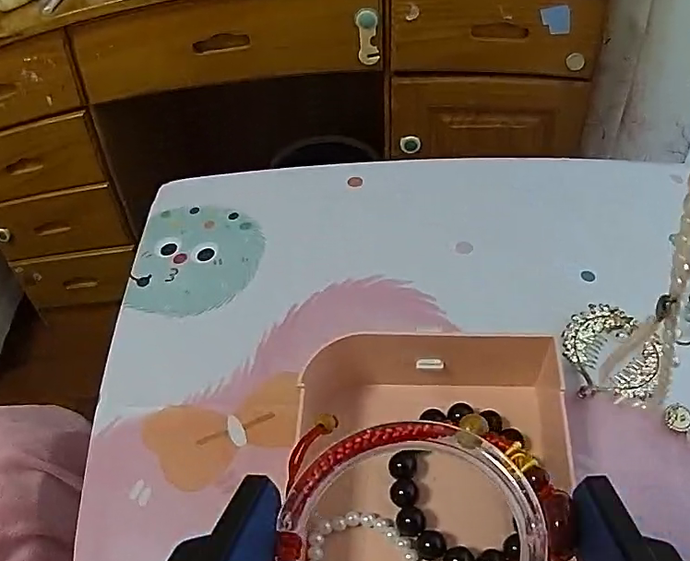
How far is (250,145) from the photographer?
1.016 metres

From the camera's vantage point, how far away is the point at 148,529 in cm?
27.3

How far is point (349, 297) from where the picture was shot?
0.374 metres

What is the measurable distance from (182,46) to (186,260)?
1.733 feet

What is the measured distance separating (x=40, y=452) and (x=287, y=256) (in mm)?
337

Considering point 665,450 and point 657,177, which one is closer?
point 665,450

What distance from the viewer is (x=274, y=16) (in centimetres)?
76.4

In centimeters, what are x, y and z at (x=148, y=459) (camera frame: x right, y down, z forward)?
(-11.6, 9.9, 30.2)

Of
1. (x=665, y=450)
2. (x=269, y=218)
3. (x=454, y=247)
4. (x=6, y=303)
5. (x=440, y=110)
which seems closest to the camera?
(x=665, y=450)

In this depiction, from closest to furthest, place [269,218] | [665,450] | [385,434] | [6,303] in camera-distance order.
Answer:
1. [385,434]
2. [665,450]
3. [269,218]
4. [6,303]

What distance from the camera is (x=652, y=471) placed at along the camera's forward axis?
268 millimetres

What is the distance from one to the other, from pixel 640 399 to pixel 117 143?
0.926 meters

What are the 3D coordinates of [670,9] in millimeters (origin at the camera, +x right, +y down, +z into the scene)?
(402, -367, 589)

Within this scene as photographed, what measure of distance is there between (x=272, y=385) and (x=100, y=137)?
754 millimetres

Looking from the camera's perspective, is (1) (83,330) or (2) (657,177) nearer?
(2) (657,177)

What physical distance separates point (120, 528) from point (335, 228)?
10.04 inches

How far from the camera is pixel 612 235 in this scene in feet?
1.316

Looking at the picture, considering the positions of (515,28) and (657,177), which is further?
(515,28)

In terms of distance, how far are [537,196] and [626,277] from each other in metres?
0.104

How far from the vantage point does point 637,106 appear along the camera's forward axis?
0.718 metres

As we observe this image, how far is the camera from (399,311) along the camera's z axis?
1.188ft

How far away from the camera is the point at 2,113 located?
835 mm

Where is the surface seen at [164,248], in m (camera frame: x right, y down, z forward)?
(-0.139, -0.026, 0.423)
